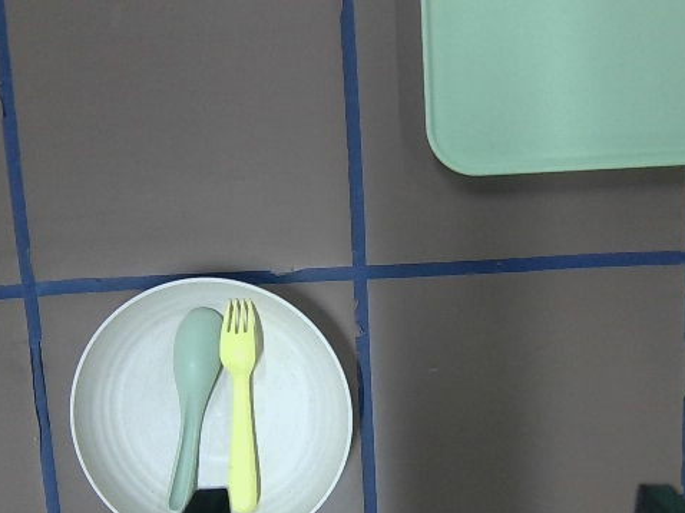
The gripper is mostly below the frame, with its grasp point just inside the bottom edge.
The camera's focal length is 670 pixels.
### How far ahead of the fingertips, along the gripper's axis, is the fork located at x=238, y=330?
12.2 inches

### In the approach direction, what's the distance between the fingertips and the plate located at x=123, y=393?
12.5 inches

### Lateral shift needed to align the end effector with the plate located at x=123, y=393?
8.2 inches left

